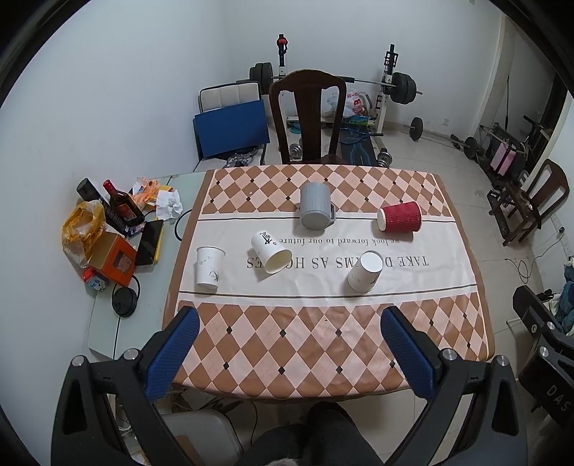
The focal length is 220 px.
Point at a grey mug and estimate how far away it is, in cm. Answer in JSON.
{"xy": [315, 210], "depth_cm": 56.2}
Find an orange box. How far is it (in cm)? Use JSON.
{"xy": [117, 260], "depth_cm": 48.4}
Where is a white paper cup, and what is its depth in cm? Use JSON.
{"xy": [209, 267], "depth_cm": 50.2}
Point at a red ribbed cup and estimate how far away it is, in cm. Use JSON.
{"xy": [399, 217], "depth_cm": 55.1}
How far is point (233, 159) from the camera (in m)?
1.314
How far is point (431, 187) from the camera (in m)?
0.713
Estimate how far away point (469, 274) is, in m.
0.514
